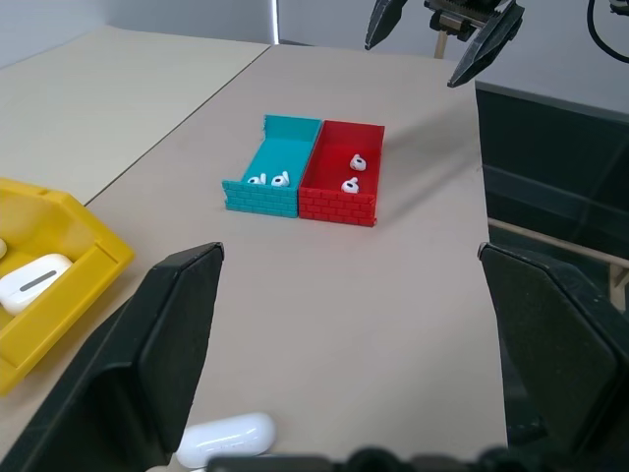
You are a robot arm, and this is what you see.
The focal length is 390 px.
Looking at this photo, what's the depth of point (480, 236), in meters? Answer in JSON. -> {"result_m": 0.334}
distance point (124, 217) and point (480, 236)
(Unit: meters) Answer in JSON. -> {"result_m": 0.317}
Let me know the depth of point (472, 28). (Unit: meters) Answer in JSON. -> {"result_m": 0.303}
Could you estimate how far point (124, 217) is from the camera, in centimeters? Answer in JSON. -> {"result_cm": 35.0}
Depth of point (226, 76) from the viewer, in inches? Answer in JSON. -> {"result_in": 23.6}
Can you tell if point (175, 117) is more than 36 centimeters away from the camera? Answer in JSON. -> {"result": true}
